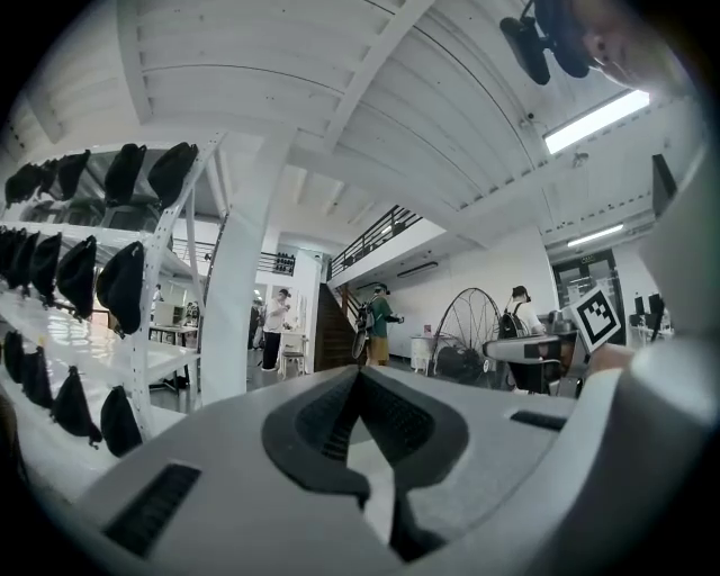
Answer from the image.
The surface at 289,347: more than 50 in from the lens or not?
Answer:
yes
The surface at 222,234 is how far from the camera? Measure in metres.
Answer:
approximately 0.821 m
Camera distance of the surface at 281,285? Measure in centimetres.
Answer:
approximately 678.4 cm
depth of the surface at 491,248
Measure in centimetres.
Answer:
approximately 286.0 cm
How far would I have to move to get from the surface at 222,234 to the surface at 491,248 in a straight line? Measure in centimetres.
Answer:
approximately 405.7 cm
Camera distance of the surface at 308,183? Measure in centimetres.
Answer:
approximately 595.3 cm
